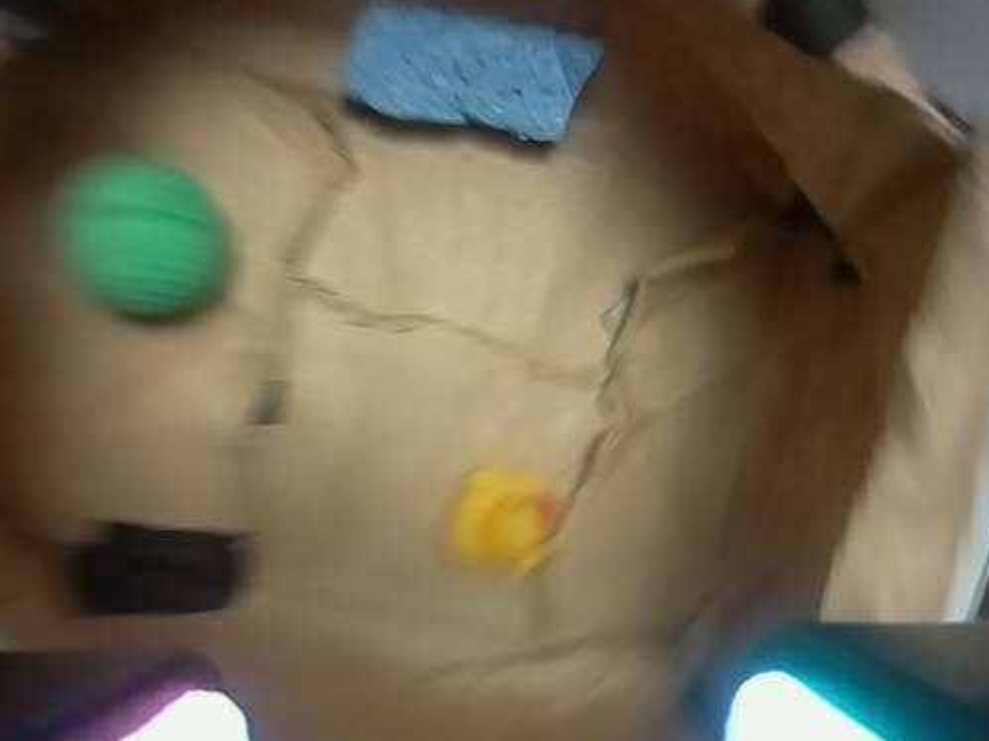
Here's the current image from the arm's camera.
[request] Suppose the robot is aiming for the green textured ball at (145, 237) but is positioned above the small yellow rubber toy duck at (501, 519) by mistake. To fix this, should it move left or right?
[reply] Left
[request] To move the view from the green textured ball at (145, 237) over to the small yellow rubber toy duck at (501, 519), should the frame pan left or right?
[reply] Right
